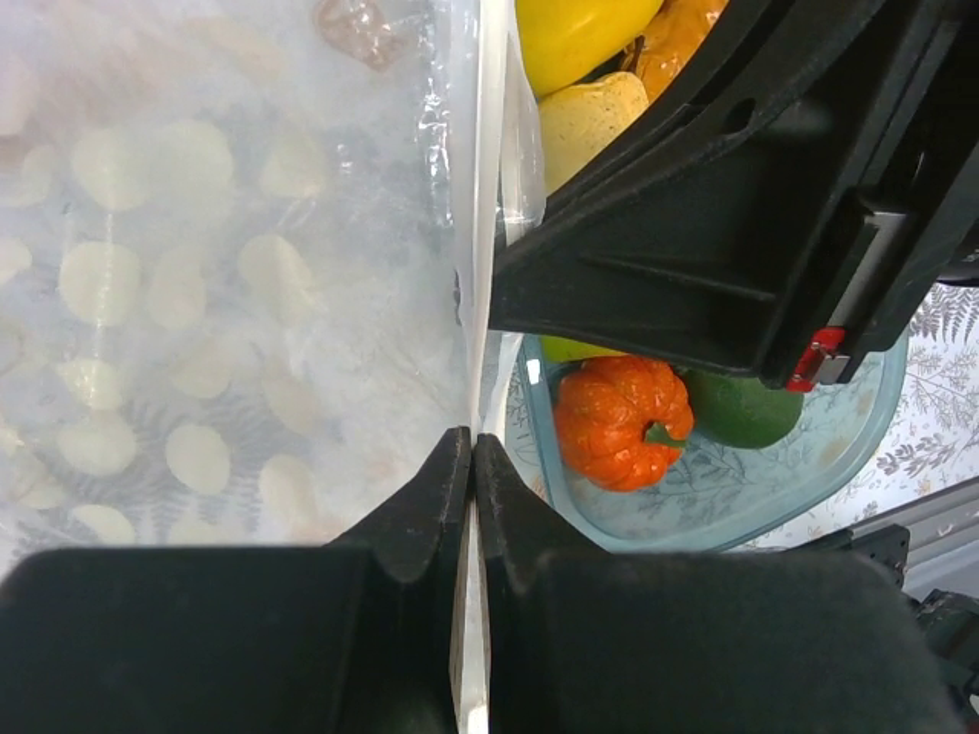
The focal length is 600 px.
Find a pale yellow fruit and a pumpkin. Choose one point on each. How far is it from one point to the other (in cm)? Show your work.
Pale yellow fruit: at (583, 115), depth: about 25.8 cm
Pumpkin: at (623, 419), depth: about 31.7 cm
Difference in the image plane: about 13.9 cm
Depth difference = 31.7 - 25.8 = 5.9 cm
Straight-line distance = sqrt(difference in the image plane^2 + depth difference^2) = sqrt(13.9^2 + 5.9^2) = 15.1 cm
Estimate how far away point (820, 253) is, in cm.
13.4
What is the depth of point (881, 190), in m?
0.13
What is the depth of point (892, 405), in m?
0.36
